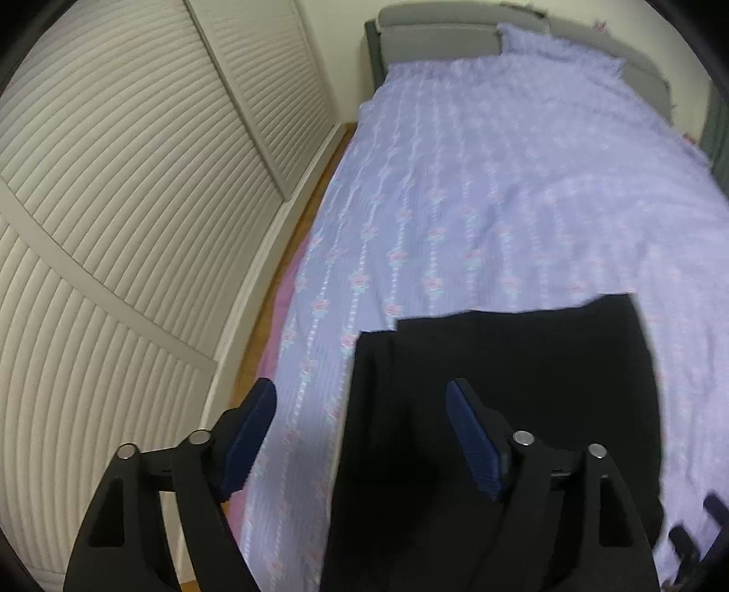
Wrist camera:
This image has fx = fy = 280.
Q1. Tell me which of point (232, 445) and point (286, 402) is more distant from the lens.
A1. point (286, 402)

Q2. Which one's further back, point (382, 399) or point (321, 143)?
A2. point (321, 143)

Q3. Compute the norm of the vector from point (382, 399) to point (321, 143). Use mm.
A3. 1765

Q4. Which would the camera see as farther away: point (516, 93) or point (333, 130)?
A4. point (333, 130)

